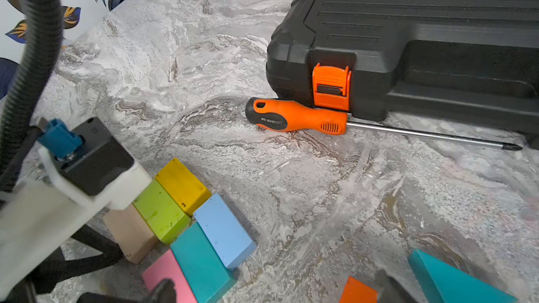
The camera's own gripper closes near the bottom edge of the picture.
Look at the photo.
Q1. What is the forward (approach-axis) distance from the jaw tips to the teal block located at x=208, y=276? [cm] Number only.
A1. 8.5

Q2. Tell me which is closer to the gripper: the pink block located at x=166, y=269 or the light blue block located at x=230, y=239.
A2. light blue block

Q3. Need the left-right offset of the teal block located at x=208, y=276 wrt the fingertips. [cm] Number only. Use signs: + is right.
A3. -5.7

